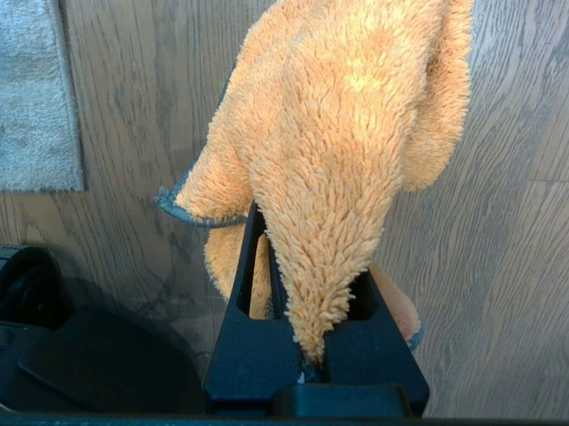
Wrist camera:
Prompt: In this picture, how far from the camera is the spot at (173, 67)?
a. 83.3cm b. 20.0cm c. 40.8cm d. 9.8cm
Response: c

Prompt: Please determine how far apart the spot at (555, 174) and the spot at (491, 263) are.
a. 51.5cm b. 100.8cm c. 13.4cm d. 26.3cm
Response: c

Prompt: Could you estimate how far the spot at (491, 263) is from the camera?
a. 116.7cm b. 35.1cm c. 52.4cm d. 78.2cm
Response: c

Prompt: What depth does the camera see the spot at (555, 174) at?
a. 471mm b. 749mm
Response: a

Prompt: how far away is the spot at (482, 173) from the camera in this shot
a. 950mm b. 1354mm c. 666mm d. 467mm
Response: d

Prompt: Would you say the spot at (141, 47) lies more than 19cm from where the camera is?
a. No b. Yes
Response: b

